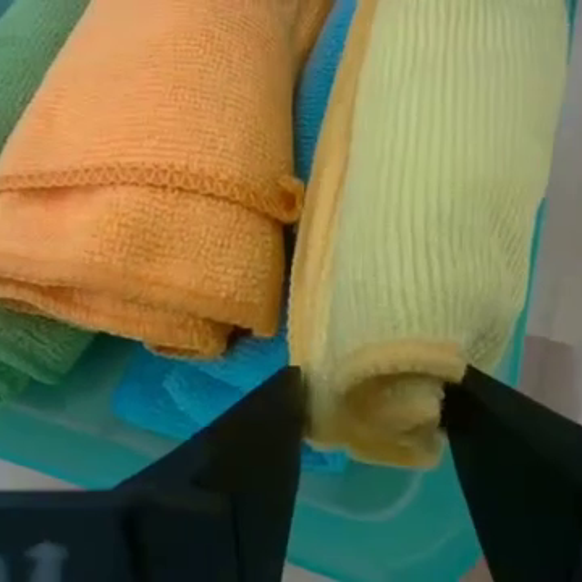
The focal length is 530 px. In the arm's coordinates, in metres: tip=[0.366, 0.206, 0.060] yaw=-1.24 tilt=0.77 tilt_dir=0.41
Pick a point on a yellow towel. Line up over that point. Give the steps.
Yellow towel: pixel (422, 243)
Where the gripper would land: (369, 387)
Error right in the image ≈ 0.011 m
Error up in the image ≈ 0.023 m
Image right, in the arm's axes = (cos(yaw), sin(yaw)) = (cos(-1.24), sin(-1.24)) = (0.325, -0.946)
Image up, in the arm's axes = (-sin(yaw), cos(yaw)) = (0.946, 0.325)
Move = error right · image right + error up · image up = 0.011 · (0.325, -0.946) + 0.023 · (0.946, 0.325) = (0.025, -0.003) m
New position = tip + move = (0.366, 0.206) + (0.025, -0.003) = (0.391, 0.203) m
Length of the move = √(0.025² + (-0.003)²) = 0.025 m
Lined up before the move (within 0.02 m)? 0.025 ≥ 0.02, so no
